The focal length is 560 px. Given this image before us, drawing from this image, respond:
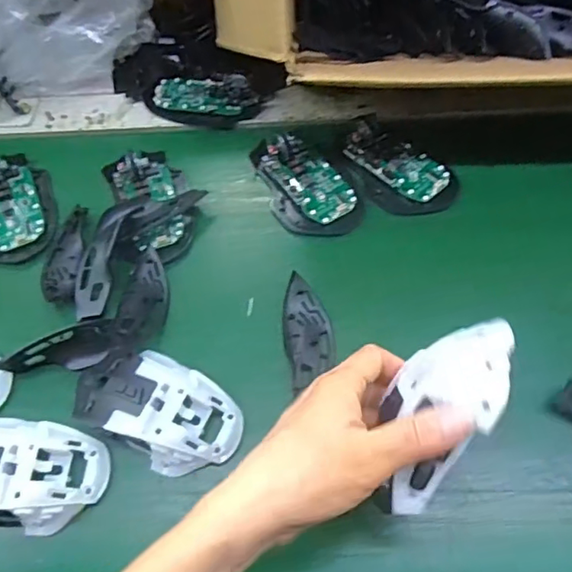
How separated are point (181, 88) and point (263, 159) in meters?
0.126

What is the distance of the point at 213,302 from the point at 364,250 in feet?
0.423

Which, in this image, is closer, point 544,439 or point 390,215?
point 544,439

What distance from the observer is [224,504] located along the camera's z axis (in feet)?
0.838

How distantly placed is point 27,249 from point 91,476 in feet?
0.681

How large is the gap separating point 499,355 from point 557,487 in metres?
0.132

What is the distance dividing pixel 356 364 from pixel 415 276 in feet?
0.574

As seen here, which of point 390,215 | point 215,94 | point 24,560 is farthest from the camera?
point 215,94

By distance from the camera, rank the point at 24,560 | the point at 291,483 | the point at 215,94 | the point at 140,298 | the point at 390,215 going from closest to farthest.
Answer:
the point at 291,483
the point at 24,560
the point at 140,298
the point at 390,215
the point at 215,94

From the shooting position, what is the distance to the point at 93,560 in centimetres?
34.9

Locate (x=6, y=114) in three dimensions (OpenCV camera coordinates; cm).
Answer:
(-27.4, -16.8, 54.6)

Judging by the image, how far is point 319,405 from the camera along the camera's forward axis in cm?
27.9

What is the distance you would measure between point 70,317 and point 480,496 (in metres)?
0.318

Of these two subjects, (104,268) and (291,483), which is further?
(104,268)

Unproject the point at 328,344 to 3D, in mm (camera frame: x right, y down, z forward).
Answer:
(31, 42, 402)

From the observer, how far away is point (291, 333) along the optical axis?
15.87 inches

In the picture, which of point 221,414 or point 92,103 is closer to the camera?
point 221,414

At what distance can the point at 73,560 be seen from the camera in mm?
350

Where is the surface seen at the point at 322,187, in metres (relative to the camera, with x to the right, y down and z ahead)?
(0.031, -0.083, 0.469)

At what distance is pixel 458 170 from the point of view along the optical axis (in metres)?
0.471

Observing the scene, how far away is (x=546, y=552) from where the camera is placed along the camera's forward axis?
13.06 inches

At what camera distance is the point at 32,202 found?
0.485 meters

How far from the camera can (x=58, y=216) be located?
47.8cm
